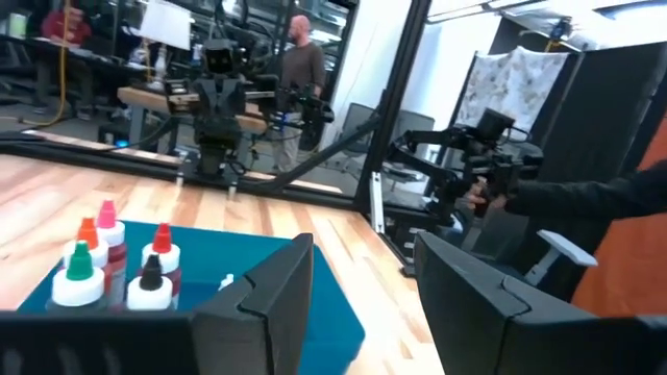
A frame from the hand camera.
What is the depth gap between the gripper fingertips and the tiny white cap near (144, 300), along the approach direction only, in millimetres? Roughly 91 mm.
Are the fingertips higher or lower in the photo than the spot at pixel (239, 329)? Higher.
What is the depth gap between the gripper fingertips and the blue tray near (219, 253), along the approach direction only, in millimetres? Roughly 262 mm.
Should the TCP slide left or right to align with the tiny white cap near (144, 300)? Left.
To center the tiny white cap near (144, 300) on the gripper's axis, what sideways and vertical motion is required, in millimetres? Left by 140 mm and down by 92 mm.
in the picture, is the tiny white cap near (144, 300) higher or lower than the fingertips Lower.
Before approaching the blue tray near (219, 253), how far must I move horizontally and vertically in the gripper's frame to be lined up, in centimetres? Left by 15.3 cm and down by 15.6 cm.
